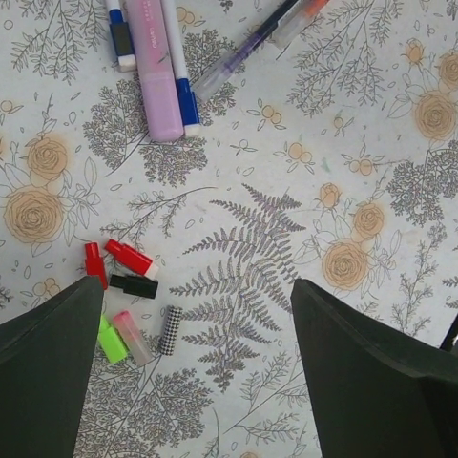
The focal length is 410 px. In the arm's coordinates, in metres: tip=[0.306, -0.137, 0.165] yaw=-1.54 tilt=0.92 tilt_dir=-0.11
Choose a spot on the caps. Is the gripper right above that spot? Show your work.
Caps: pixel (130, 257)
Where the gripper would land: (162, 266)
Offset right in the image ≈ -0.024 m
Offset up in the image ≈ 0.007 m
Image right, in the arm's axes = (cos(yaw), sin(yaw)) = (cos(-1.54), sin(-1.54)) = (0.031, -1.000)
Image up, in the arm's axes = (-sin(yaw), cos(yaw)) = (1.000, 0.031)
Move = offset right × image right + offset up × image up = -0.024 × (0.031, -1.000) + 0.007 × (1.000, 0.031) = (0.006, 0.024) m
Target = tip + move = (0.306, -0.137) + (0.006, 0.024) = (0.312, -0.113) m
Length of the move = √(0.006² + 0.024²) = 0.025 m
Lined up (within 0.02 m)? 0.025 ≥ 0.02, so no
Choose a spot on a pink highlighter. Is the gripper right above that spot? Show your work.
Pink highlighter: pixel (149, 72)
Where the gripper would land: (162, 266)
Offset right in the image ≈ -0.012 m
Offset up in the image ≈ 0.133 m
Image right, in the arm's axes = (cos(yaw), sin(yaw)) = (cos(-1.54), sin(-1.54)) = (0.031, -1.000)
Image up, in the arm's axes = (-sin(yaw), cos(yaw)) = (1.000, 0.031)
Move = offset right × image right + offset up × image up = -0.012 × (0.031, -1.000) + 0.133 × (1.000, 0.031) = (0.133, 0.016) m
Target = tip + move = (0.306, -0.137) + (0.133, 0.016) = (0.439, -0.121) m
Length of the move = √(0.133² + 0.016²) = 0.134 m
Lined up (within 0.02 m)? 0.134 ≥ 0.02, so no
